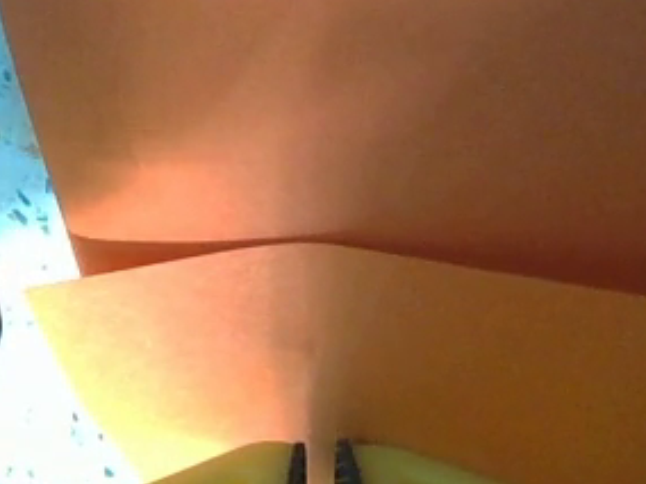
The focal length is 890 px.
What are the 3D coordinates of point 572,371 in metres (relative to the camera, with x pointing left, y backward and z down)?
(-0.020, -0.075, 0.011)

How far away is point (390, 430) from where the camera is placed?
8.9 cm

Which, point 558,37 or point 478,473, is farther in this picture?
point 478,473

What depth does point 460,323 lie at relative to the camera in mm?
79

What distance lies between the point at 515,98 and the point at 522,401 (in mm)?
27

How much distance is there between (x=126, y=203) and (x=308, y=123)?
0.028m

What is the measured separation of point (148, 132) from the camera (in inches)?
3.59

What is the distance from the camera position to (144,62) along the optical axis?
0.087 metres

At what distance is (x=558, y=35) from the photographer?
6.5 cm

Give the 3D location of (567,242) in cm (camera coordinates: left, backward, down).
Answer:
(-1.9, -7.1, 0.0)

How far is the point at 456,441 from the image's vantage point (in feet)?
0.279

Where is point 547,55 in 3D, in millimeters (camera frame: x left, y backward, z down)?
(-17, -66, -14)

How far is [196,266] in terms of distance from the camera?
0.312 ft

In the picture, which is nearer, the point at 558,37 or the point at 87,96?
the point at 558,37

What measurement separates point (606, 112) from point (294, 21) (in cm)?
2.8

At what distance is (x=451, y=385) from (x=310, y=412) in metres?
0.018

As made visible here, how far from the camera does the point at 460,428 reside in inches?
3.30

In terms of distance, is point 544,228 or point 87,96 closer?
point 544,228

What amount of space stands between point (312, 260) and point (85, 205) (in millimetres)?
31

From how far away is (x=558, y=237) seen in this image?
7.1 cm
